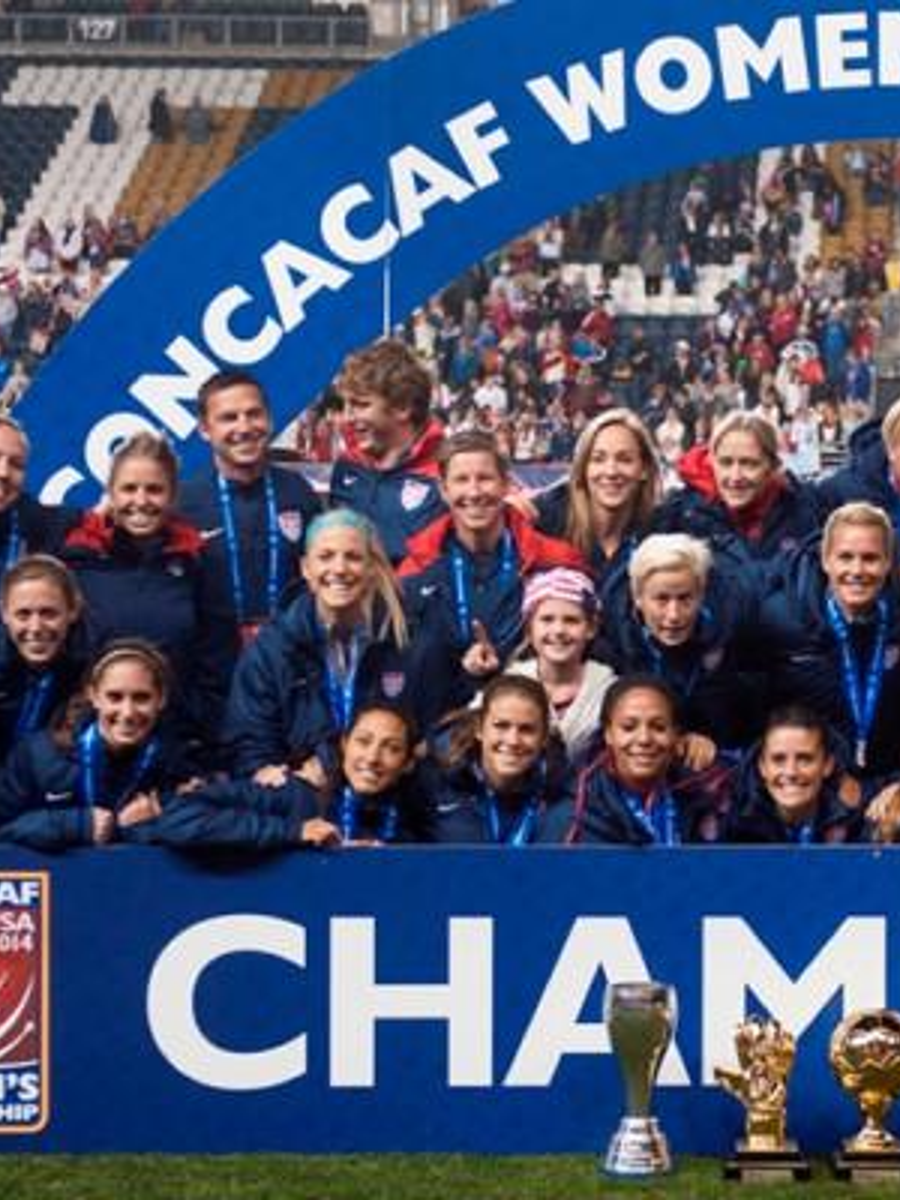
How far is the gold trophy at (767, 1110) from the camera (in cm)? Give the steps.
Opposite edges: (750, 1016), (768, 1183)
Actual size: about 35.7 cm
Size in pixels = sqrt((768 - 750)^2 + (1183 - 1016)^2) = 168 px
Focal length: about 6270 px
Depth = focal length * actual size / size in pixels = 6270 * 35.7 / 168 = 1332.4 cm
